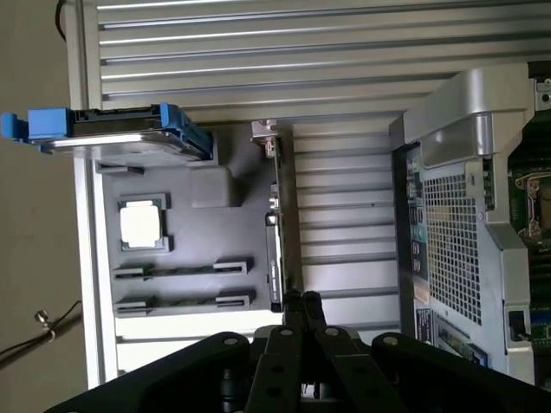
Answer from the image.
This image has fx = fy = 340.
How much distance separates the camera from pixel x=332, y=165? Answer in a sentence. Looking through the camera, pixel x=332, y=165 is about 383 mm away.
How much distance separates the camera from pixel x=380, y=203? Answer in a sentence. Looking through the camera, pixel x=380, y=203 is about 381 mm away.
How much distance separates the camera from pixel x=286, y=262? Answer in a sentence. Looking through the camera, pixel x=286, y=262 is about 331 mm away.
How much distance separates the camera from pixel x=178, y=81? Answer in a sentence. Looking through the camera, pixel x=178, y=81 is about 386 mm away.
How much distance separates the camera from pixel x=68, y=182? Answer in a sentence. Looking through the camera, pixel x=68, y=182 is about 1251 mm away.
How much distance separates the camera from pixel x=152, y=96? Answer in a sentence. Looking through the camera, pixel x=152, y=96 is about 386 mm away.
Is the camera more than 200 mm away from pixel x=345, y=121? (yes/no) Yes
